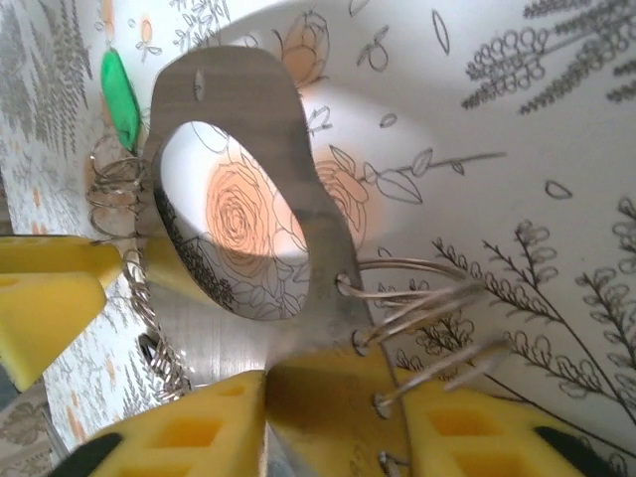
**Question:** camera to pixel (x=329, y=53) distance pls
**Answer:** Somewhere near 92 mm.

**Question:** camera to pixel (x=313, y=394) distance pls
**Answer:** Somewhere near 97 mm.

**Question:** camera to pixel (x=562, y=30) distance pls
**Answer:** Somewhere near 59 mm.

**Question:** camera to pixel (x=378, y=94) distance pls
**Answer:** Somewhere near 84 mm.

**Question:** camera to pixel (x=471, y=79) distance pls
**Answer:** Somewhere near 70 mm.

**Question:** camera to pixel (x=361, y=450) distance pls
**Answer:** Somewhere near 85 mm.

